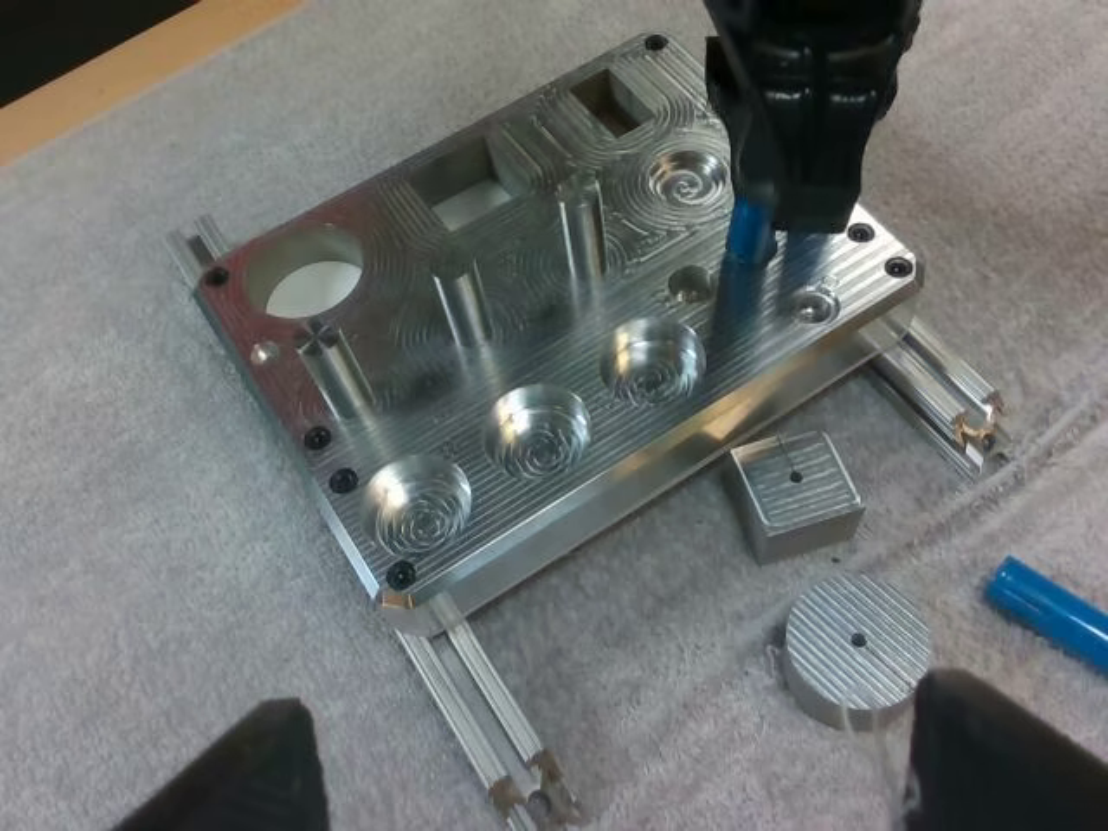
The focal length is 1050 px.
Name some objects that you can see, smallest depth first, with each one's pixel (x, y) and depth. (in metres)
silver metal peg: [326, 354]; 0.368 m
round metal disc: [856, 648]; 0.369 m
silver metal peg: [457, 283]; 0.378 m
silver metal peg: [579, 196]; 0.390 m
metal square block: [795, 496]; 0.399 m
metal peg board: [483, 354]; 0.410 m

